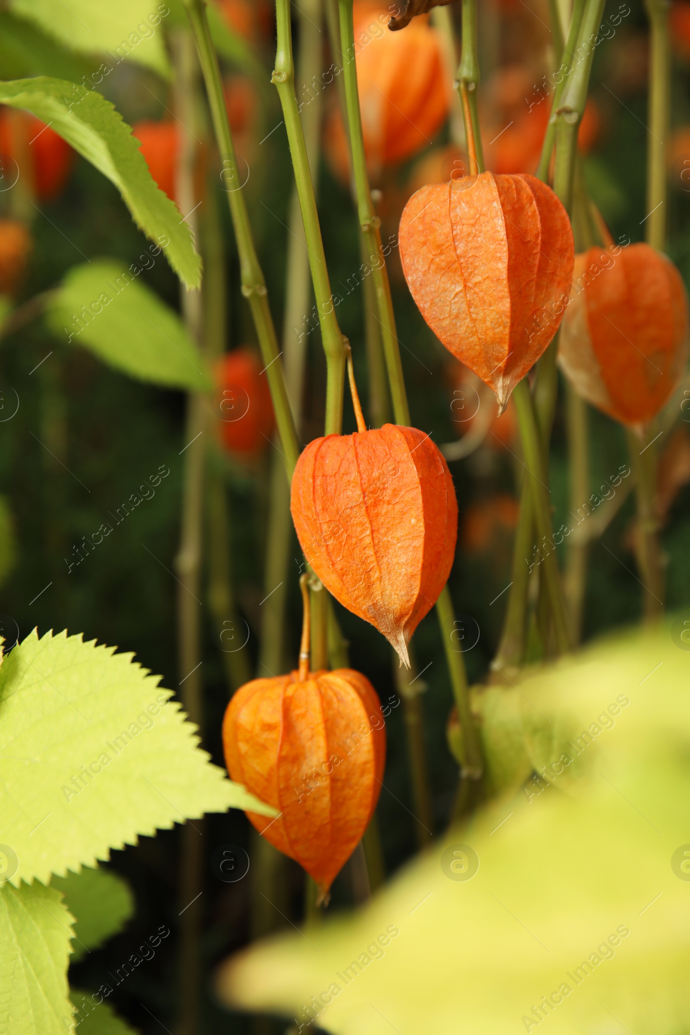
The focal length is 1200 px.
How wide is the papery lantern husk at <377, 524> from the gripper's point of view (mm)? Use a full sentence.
The breadth of the papery lantern husk at <377, 524> is about 36 mm.
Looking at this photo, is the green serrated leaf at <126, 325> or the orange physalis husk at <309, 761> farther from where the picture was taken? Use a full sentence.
Of the green serrated leaf at <126, 325> and the orange physalis husk at <309, 761>, the more distant from the viewpoint is the green serrated leaf.
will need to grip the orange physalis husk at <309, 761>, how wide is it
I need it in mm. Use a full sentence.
For the orange physalis husk at <309, 761>, the width is 37 mm.
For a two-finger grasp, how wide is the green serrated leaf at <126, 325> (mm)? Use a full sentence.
Edge to edge, the green serrated leaf at <126, 325> spans 40 mm.
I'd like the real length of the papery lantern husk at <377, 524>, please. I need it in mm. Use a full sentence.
The longest measurement of the papery lantern husk at <377, 524> is around 53 mm.
